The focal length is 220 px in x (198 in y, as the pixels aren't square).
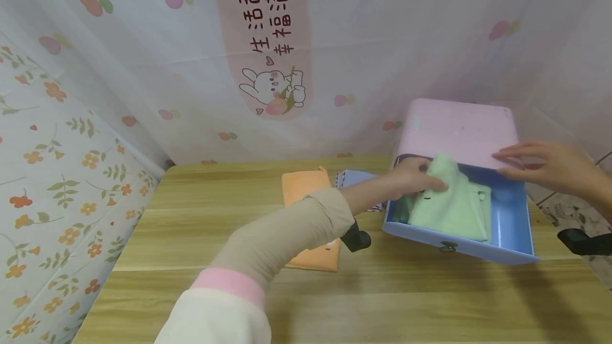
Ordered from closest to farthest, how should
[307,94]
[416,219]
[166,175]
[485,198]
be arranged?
[416,219], [485,198], [307,94], [166,175]

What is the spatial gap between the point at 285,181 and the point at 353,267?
0.964ft

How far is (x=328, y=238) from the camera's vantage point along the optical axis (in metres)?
0.26

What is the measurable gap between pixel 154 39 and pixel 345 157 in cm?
54.0

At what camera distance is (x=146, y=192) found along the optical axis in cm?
61.6

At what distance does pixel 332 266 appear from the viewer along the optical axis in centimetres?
47.7

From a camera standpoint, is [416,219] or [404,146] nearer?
[416,219]

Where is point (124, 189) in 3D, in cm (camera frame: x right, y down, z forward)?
(-43.5, 4.6, 54.9)

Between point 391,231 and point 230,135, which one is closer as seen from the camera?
point 391,231

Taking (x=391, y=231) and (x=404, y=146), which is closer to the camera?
(x=391, y=231)

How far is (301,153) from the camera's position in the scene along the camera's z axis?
2.237 ft

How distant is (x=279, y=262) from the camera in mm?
226

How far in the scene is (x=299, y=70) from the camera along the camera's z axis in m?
0.48

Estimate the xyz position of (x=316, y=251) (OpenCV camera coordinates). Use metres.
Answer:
(0.031, 0.191, 0.490)

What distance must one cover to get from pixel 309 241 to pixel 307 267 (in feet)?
0.91

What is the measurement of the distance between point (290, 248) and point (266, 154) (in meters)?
0.48

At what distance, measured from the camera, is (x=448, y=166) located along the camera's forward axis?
0.34 m

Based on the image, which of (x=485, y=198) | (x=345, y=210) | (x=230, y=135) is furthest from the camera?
(x=230, y=135)

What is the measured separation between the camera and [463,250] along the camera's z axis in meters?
0.34

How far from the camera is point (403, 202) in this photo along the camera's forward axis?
0.40 m

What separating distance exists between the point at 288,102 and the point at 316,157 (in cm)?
21.8

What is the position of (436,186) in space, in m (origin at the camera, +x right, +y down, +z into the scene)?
(0.190, 0.022, 0.320)

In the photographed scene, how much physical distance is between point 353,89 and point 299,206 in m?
0.40
